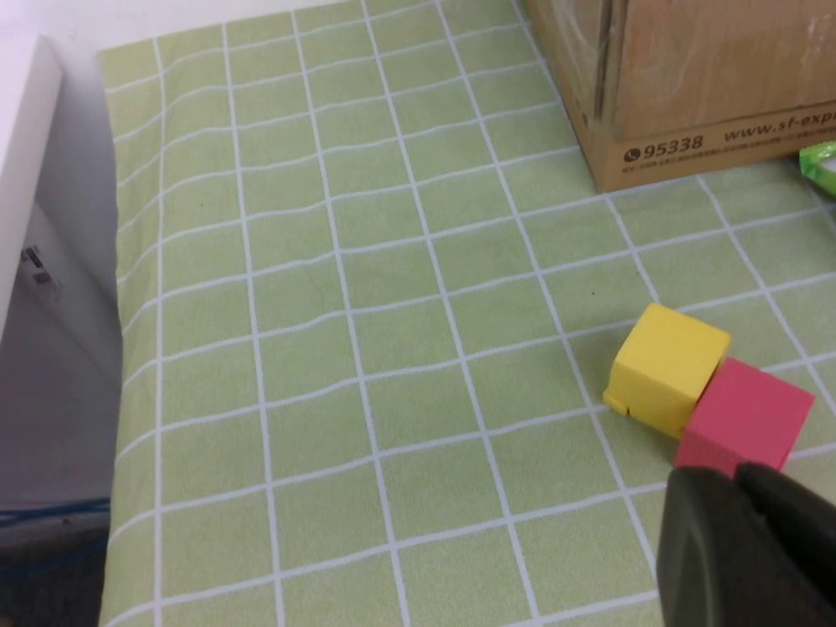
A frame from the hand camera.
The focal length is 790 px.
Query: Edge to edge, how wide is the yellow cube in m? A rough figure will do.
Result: 0.03 m
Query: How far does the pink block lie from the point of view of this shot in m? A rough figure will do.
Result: 0.30 m
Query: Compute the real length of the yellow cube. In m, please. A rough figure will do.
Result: 0.05 m
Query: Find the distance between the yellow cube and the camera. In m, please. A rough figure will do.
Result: 0.32 m
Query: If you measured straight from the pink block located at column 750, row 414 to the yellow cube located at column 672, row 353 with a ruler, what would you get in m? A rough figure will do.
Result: 0.04 m
